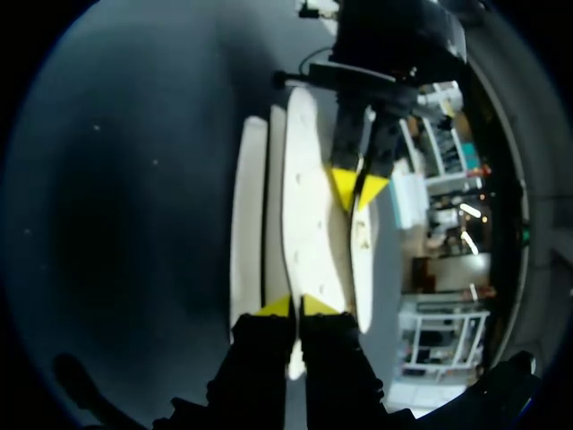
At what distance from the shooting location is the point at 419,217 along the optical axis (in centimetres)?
145.8

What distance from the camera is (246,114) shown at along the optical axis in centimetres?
15.1

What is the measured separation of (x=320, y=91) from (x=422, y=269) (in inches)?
196.10

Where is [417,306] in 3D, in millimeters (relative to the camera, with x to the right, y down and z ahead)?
(2133, 1460, 2616)

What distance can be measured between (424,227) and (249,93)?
4858 millimetres

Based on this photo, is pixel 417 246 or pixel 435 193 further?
pixel 417 246

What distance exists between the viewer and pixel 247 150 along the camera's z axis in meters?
0.148

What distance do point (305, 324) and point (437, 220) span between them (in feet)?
15.731

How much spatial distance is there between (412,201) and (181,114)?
1.783 meters

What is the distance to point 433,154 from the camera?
83.53 inches

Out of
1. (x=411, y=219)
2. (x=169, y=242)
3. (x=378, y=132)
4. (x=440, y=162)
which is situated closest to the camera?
(x=169, y=242)

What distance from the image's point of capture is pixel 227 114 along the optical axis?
13.6 centimetres

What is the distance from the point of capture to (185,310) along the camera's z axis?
0.320 ft

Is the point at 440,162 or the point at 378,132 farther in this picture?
the point at 440,162

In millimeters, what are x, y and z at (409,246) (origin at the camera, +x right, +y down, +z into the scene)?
(2682, 550, 3914)

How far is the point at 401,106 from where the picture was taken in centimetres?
10.0

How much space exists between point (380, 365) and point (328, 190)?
0.476 meters

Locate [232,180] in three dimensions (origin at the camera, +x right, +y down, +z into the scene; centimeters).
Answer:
(-4.8, -3.3, 13.7)

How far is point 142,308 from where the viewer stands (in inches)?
3.02

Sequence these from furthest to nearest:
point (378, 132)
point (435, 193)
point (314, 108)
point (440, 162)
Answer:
point (435, 193), point (440, 162), point (314, 108), point (378, 132)

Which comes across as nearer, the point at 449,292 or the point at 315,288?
the point at 315,288

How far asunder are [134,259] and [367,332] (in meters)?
0.348

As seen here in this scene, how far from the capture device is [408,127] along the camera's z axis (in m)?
2.262
